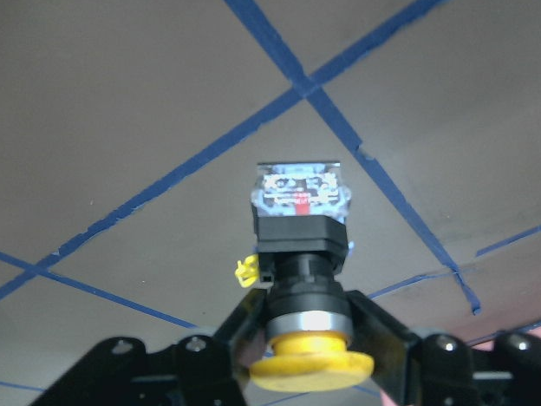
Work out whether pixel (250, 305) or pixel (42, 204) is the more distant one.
It would be pixel (42, 204).
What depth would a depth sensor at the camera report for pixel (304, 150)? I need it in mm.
It's roughly 219mm from the lens.
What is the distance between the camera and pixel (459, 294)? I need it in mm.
Estimated at 389mm.
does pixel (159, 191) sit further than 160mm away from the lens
yes
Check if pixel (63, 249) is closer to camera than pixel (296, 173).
no
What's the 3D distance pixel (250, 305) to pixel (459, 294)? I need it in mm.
roughly 324mm
